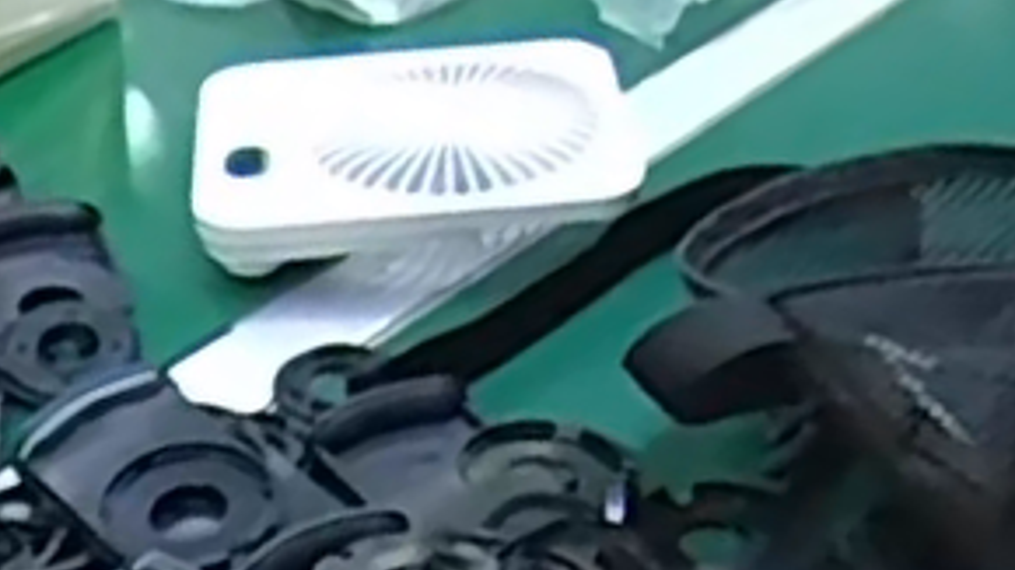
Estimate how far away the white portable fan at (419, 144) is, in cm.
76.4
